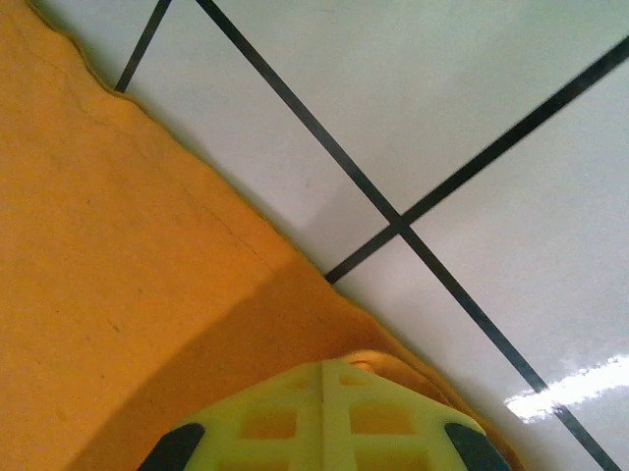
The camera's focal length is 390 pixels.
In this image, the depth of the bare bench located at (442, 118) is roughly 0.10 metres.
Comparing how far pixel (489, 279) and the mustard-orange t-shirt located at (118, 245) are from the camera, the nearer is pixel (489, 279).
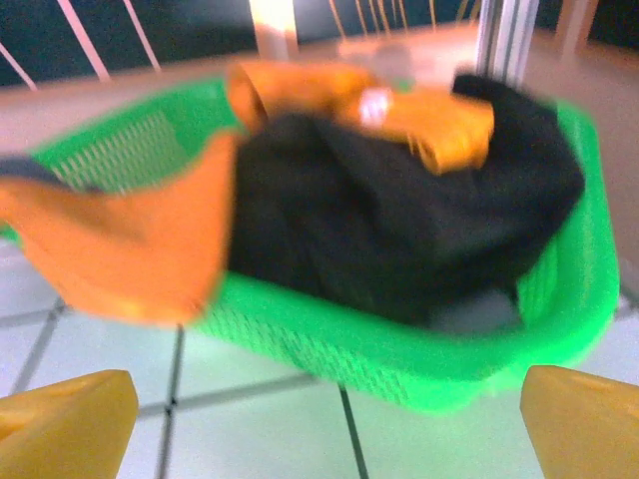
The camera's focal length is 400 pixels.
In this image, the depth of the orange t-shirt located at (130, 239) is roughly 0.17 metres.
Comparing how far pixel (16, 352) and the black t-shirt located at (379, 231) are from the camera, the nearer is the black t-shirt located at (379, 231).
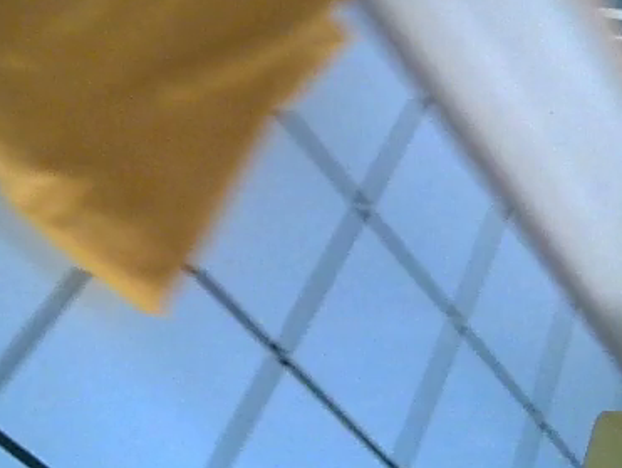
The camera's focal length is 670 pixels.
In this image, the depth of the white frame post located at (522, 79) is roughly 0.41 metres.
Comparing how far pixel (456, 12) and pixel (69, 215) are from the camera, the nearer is pixel (69, 215).
